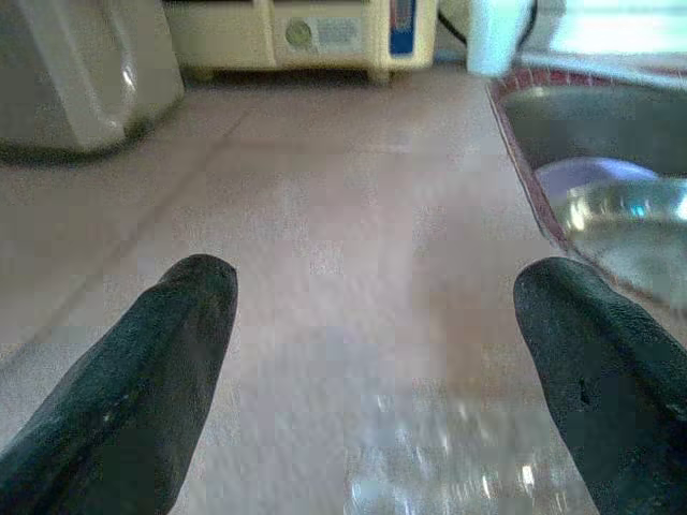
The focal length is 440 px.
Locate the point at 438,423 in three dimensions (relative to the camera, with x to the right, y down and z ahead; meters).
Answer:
(0.026, 0.047, 0.124)

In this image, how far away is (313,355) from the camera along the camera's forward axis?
0.469 feet

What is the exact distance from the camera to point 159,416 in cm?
6.3

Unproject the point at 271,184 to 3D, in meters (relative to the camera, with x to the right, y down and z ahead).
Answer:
(-0.041, -0.041, 0.232)

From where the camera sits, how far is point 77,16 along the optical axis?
21.2 centimetres

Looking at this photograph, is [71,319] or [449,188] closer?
[71,319]

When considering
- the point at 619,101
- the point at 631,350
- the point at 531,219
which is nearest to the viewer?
the point at 631,350

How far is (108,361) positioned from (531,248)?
166 millimetres

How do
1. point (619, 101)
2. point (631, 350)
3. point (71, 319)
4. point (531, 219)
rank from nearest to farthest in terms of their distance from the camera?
point (631, 350), point (71, 319), point (531, 219), point (619, 101)

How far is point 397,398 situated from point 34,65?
0.23 m

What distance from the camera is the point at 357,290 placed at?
16.6 cm

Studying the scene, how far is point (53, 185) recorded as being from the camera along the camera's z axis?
23.8cm

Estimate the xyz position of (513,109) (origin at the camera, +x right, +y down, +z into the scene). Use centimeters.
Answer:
(14.8, -13.3, 38.1)

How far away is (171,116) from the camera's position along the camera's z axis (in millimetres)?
310

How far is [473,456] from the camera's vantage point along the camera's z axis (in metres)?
0.12

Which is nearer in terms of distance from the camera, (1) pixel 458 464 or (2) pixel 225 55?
(1) pixel 458 464

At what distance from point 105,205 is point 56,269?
0.165 ft

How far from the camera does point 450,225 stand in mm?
198

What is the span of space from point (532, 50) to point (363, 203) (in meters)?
0.35

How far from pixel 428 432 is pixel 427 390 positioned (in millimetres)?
15

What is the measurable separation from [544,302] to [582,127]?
376mm

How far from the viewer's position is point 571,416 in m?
0.08

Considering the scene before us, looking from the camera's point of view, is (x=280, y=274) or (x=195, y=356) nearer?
(x=195, y=356)
